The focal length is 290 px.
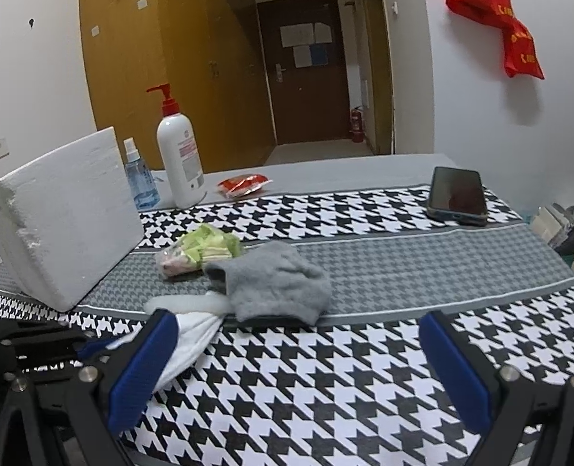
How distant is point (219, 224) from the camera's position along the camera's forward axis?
37.8 centimetres

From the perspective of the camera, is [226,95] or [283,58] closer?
[226,95]

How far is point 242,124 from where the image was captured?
2.49 metres

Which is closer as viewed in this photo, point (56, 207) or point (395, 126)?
point (56, 207)

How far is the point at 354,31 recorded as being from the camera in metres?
2.98

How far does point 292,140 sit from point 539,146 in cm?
319.8

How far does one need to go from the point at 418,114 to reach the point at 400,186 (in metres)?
1.20

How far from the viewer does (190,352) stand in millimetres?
183

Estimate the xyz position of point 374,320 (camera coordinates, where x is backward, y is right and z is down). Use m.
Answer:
(-0.200, 0.064, 0.065)

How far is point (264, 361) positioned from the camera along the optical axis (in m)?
0.18

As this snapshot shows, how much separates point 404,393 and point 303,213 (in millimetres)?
255

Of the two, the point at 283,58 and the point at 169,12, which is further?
the point at 283,58

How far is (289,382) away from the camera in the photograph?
167 millimetres

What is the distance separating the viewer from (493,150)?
1.12m

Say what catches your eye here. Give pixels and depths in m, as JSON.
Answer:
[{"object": "red packet", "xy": [244, 184], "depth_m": 0.428}, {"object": "big white foam block", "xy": [65, 214], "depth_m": 0.245}, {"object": "pump bottle", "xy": [177, 157], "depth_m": 0.402}, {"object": "small spray bottle", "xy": [139, 183], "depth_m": 0.463}, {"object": "phone", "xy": [459, 196], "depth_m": 0.322}]

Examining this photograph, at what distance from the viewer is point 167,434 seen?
0.451 ft

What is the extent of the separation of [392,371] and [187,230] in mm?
308

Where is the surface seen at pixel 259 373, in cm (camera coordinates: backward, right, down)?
(-17.6, -1.9, 9.3)
